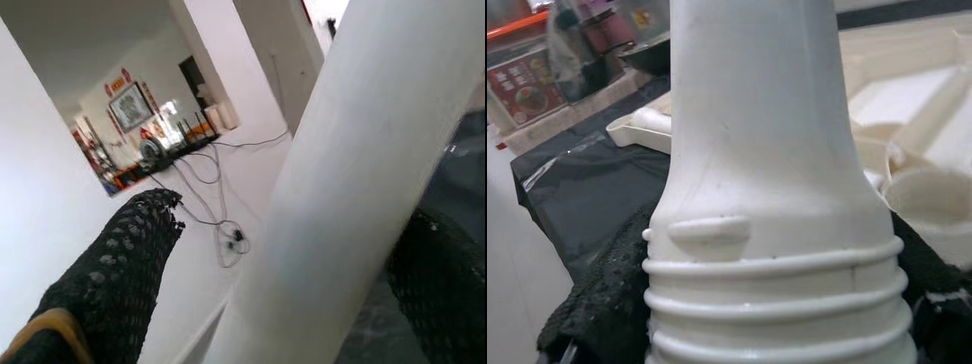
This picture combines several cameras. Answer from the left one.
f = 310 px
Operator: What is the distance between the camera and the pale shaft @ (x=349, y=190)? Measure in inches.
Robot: Approx. 2.7 inches
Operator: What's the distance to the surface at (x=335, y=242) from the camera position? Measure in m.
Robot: Approx. 0.071 meters
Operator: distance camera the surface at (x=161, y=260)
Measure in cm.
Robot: Approx. 7.7 centimeters
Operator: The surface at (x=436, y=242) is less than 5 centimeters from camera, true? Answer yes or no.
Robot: No
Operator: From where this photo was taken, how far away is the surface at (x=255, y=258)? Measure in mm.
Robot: Approx. 81 millimeters
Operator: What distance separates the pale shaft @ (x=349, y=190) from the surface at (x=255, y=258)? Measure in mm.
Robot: Approx. 30 millimeters
